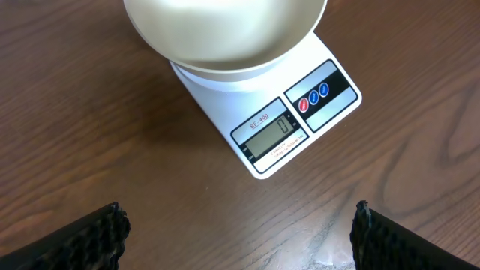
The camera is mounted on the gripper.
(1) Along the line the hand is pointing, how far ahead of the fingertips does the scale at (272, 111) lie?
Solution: 17 cm from the fingertips.
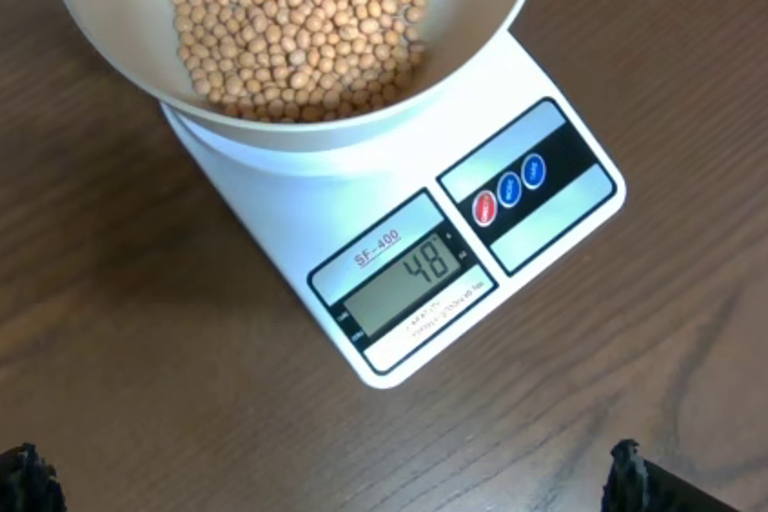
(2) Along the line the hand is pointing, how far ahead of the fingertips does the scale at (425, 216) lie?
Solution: 18 cm from the fingertips.
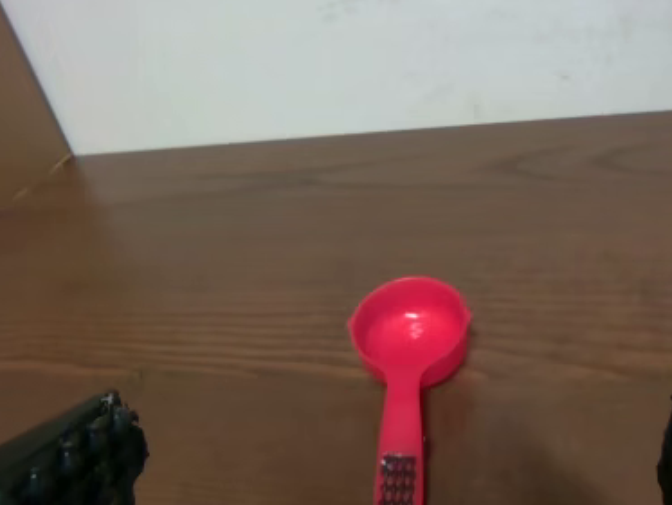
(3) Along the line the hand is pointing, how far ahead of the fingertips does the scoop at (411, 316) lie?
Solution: 22 cm from the fingertips.
